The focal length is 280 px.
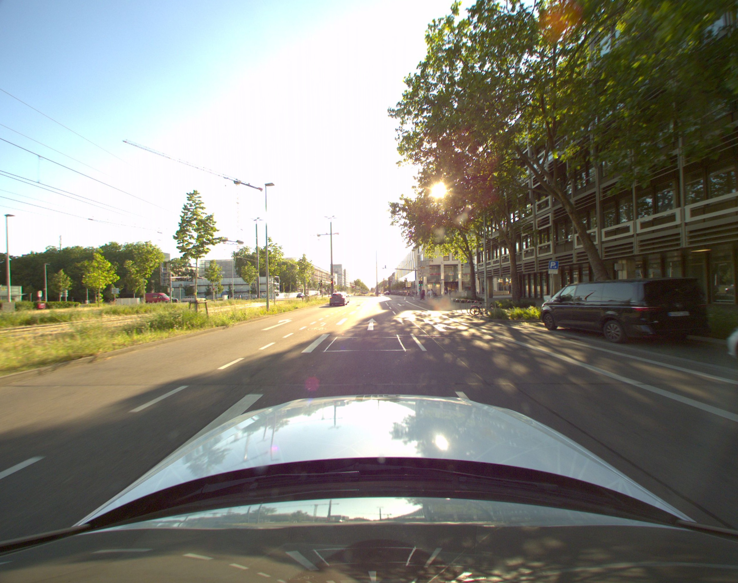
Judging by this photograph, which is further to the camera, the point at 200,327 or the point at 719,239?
the point at 719,239

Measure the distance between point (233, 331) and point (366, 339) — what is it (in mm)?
5552

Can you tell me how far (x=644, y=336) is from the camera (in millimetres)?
7403

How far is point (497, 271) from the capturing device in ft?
123

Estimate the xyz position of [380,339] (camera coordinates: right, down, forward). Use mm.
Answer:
(208, 1598, 8976)

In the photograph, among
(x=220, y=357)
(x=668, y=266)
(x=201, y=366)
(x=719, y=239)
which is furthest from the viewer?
(x=668, y=266)

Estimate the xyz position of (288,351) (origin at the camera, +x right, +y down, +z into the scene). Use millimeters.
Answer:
(-2290, 1626, 7391)

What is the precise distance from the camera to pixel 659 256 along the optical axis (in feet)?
59.0

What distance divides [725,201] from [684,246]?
7.75 ft

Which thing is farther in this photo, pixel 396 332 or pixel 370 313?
pixel 370 313

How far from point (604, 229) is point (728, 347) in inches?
644

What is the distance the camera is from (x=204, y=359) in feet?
21.1

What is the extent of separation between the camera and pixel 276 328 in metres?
11.9

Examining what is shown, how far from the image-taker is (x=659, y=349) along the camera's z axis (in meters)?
7.24

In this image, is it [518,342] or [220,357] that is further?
[518,342]

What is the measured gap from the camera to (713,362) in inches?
233

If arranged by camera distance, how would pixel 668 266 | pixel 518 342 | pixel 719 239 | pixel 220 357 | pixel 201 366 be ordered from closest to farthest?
1. pixel 201 366
2. pixel 220 357
3. pixel 518 342
4. pixel 719 239
5. pixel 668 266

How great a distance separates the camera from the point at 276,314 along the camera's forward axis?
59.4ft

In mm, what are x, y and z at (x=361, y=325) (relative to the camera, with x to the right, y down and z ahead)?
(-581, 1626, 12861)

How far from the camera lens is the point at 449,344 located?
8.19m

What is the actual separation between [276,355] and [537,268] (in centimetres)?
2685

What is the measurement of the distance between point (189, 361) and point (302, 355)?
2.47 meters

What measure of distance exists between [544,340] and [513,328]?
2.91m
